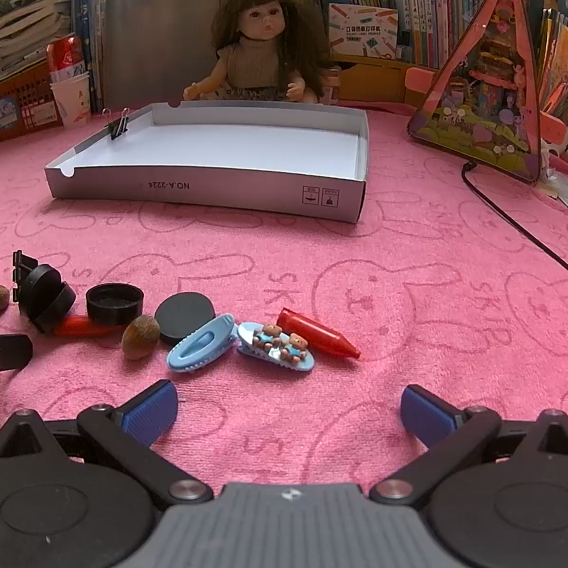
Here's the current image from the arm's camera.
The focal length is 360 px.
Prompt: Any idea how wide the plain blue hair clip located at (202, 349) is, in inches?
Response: About 0.7 in

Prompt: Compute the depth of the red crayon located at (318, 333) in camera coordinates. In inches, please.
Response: About 6.8 in

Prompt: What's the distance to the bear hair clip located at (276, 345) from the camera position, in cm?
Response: About 16.7 cm

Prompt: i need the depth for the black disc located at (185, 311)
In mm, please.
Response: About 184 mm

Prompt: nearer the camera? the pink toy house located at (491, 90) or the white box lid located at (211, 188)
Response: The white box lid

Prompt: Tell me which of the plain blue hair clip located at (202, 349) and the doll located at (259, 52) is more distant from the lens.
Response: The doll

